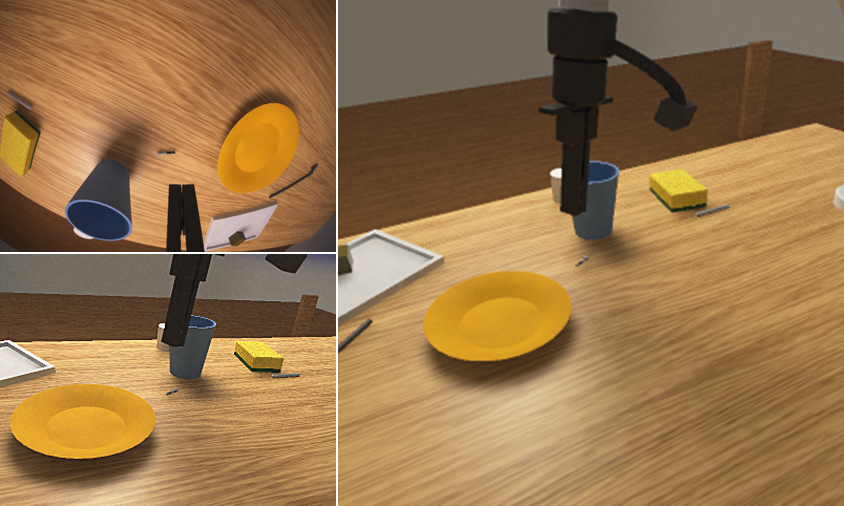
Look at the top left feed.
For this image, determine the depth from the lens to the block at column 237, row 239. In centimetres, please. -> Along the camera's viewing axis, the block at column 237, row 239 is 30.5cm out.
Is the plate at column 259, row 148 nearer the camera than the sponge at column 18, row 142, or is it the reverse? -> When the plate at column 259, row 148 and the sponge at column 18, row 142 are compared by distance to the camera, the closer is the sponge.
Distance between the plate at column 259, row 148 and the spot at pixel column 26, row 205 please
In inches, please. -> Measured point to point, the plate at column 259, row 148 and the spot at pixel column 26, row 205 are 87.9in apart.
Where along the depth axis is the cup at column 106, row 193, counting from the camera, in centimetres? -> Relative to the camera, the cup at column 106, row 193 sits at a depth of 14.9cm.
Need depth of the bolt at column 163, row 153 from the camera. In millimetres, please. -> Seen from the camera, the bolt at column 163, row 153 lies at a depth of 218mm.
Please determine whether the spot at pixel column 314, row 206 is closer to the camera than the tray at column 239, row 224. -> Nope.
